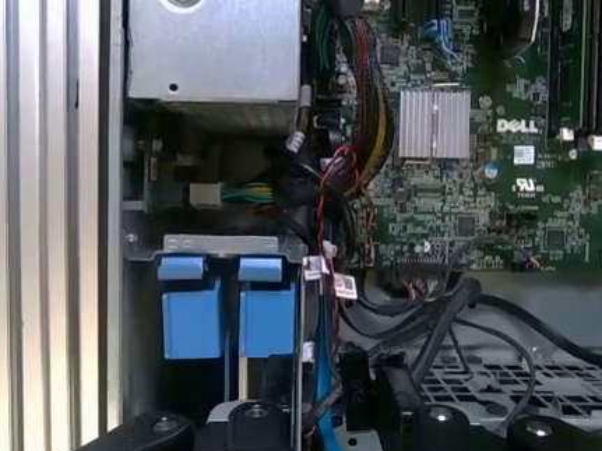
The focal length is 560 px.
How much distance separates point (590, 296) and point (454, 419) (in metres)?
0.297

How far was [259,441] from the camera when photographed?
10.8 centimetres

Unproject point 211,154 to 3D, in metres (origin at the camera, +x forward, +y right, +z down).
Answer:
(0.325, -0.053, -0.042)

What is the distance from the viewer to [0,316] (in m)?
0.361

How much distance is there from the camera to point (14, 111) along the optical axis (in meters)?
0.354

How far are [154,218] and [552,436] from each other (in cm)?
16.9

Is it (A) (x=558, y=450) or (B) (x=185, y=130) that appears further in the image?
(B) (x=185, y=130)

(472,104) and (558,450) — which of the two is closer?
(558,450)

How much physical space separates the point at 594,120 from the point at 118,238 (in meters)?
0.290

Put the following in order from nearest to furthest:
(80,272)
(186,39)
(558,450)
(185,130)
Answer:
(558,450) → (186,39) → (185,130) → (80,272)

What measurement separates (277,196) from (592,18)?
228mm

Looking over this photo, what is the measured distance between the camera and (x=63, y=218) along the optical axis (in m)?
0.360

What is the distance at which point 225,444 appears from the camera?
11.1cm

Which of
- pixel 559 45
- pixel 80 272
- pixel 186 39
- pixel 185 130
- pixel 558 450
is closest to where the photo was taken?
pixel 558 450

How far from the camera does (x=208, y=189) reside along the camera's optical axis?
0.261 meters

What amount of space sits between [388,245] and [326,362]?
97 millimetres

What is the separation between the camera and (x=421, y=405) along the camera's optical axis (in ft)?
0.425

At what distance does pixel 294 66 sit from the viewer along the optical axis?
200 mm

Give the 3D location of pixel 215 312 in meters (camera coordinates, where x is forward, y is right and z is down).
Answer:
(0.214, -0.033, 0.033)

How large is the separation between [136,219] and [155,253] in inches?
0.65

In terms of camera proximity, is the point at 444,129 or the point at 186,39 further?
the point at 444,129

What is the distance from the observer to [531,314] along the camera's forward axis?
1.219ft

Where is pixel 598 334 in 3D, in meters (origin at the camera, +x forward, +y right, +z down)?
(0.373, 0.198, 0.072)
